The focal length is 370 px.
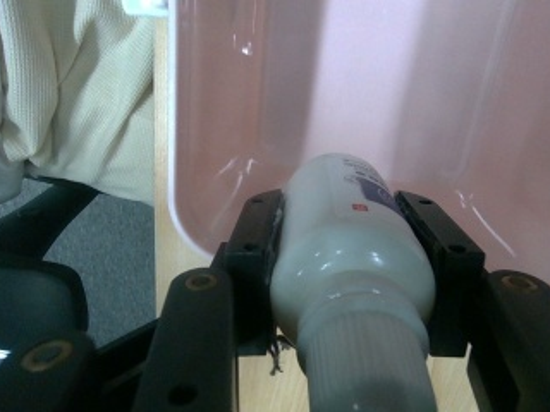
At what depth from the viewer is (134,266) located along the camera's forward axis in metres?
1.037

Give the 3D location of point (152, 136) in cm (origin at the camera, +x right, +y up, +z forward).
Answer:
(-9.8, 5.6, 30.5)

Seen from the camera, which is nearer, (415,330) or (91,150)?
(415,330)

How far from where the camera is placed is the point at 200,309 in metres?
0.066

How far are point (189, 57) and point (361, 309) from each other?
0.101m

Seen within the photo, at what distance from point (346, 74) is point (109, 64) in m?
0.175

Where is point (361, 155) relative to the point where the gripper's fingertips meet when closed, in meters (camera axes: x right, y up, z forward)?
(0.041, 0.042, 0.131)

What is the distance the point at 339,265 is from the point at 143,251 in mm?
1017

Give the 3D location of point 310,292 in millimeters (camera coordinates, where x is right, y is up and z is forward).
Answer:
(7, -17, 71)

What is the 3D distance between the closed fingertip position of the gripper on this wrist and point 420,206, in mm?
29

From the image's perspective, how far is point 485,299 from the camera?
69mm

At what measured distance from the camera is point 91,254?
1.039 meters

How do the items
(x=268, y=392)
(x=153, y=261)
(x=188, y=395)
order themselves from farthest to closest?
1. (x=153, y=261)
2. (x=268, y=392)
3. (x=188, y=395)

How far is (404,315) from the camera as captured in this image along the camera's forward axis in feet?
0.205

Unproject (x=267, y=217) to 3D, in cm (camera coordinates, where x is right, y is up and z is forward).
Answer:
(-0.2, -0.3, 9.3)

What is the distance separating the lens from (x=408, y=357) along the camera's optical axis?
5.6 centimetres

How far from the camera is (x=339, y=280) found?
0.068m

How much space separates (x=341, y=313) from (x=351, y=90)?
192 mm

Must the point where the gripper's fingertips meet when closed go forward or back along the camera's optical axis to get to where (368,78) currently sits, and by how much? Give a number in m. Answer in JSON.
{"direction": "forward", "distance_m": 0.113}

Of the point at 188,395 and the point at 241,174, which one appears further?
the point at 241,174

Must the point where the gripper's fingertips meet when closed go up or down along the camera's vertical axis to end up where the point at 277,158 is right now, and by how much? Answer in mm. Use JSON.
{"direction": "up", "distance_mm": 40}

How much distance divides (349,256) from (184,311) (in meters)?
0.032

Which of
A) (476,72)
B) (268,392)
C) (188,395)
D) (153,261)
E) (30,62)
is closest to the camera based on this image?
(188,395)

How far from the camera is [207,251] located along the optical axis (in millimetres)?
144

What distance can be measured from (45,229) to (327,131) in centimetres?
36.9

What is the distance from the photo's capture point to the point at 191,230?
0.145 metres

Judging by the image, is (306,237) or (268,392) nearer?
(306,237)
